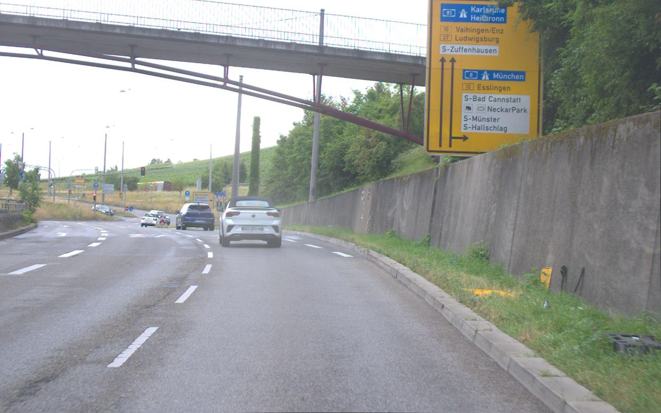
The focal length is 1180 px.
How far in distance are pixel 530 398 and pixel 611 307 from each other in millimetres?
4398

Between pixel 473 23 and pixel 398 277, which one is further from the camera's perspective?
pixel 473 23

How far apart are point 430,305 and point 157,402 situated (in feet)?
27.9

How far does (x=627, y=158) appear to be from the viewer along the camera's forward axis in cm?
1325

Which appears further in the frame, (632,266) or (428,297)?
(428,297)

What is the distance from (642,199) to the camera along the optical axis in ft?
40.4

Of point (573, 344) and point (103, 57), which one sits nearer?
point (573, 344)

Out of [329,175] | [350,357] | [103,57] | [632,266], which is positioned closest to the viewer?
[350,357]

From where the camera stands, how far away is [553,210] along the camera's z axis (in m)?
16.8

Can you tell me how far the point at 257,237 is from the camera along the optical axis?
34.3 meters

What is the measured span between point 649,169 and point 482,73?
15.3m

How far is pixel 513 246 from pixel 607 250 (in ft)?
20.2

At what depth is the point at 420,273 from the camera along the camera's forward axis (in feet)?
70.8

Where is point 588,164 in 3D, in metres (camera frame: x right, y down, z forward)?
(3.34, -0.48, 15.17)

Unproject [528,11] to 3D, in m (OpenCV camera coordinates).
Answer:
(4.66, -4.40, 27.34)

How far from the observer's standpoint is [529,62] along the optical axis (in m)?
27.4

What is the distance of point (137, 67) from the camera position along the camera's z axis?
44.6 m

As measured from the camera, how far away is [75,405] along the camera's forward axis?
845 cm

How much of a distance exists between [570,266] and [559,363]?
574cm

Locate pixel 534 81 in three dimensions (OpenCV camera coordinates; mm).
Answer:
(4790, -2789, 27340)

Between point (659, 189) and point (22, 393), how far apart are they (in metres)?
6.53

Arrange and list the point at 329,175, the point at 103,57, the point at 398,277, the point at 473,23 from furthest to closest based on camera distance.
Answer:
the point at 329,175 > the point at 103,57 > the point at 473,23 > the point at 398,277

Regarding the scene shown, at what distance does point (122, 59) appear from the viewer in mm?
42467
